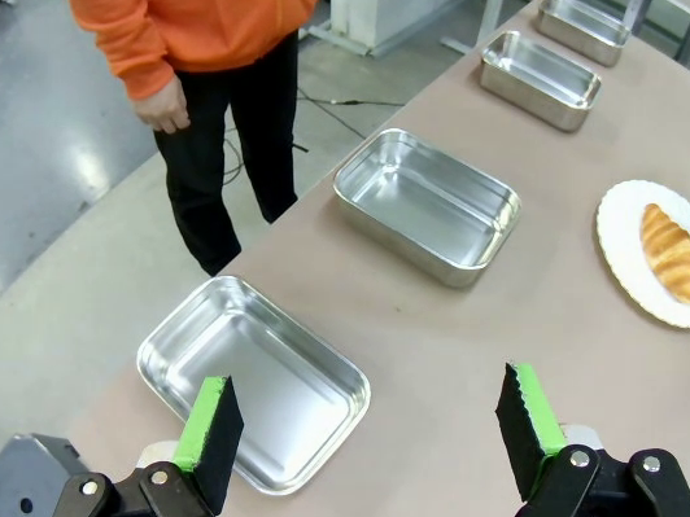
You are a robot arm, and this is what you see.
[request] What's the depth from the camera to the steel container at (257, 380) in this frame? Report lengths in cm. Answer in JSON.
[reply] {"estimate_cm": 42.6}
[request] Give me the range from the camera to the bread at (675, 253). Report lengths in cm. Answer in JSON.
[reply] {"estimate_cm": 47.1}
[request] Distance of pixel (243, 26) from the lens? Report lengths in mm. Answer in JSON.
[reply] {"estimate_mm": 687}
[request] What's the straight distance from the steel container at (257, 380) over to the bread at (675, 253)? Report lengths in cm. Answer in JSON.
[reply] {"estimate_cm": 49.7}
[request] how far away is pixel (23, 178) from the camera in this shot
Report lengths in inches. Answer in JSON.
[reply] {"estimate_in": 68.6}
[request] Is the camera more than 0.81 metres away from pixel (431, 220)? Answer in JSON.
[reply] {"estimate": false}
